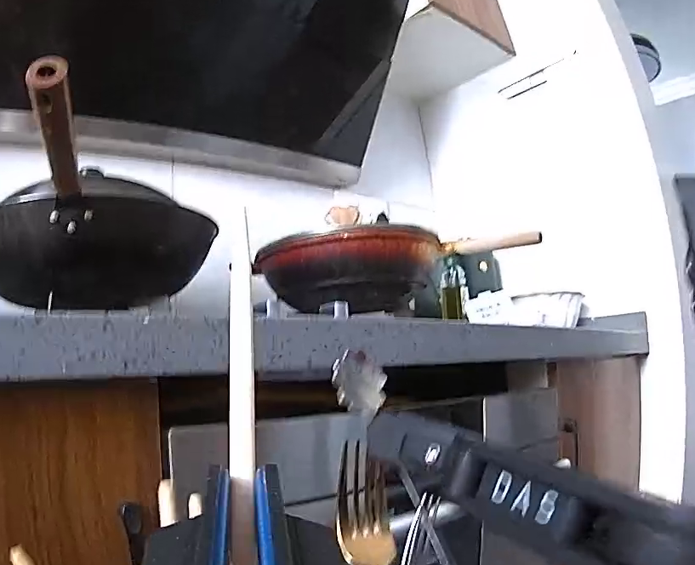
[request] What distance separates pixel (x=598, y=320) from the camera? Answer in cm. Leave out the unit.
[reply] 109.8
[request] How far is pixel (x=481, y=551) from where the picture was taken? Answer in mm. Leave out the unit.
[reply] 580
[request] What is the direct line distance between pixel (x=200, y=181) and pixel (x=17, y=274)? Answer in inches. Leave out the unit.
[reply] 22.6
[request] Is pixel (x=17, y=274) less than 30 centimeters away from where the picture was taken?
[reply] No
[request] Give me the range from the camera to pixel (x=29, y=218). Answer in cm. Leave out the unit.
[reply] 49.1
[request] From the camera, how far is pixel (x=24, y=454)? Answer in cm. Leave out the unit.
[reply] 29.0
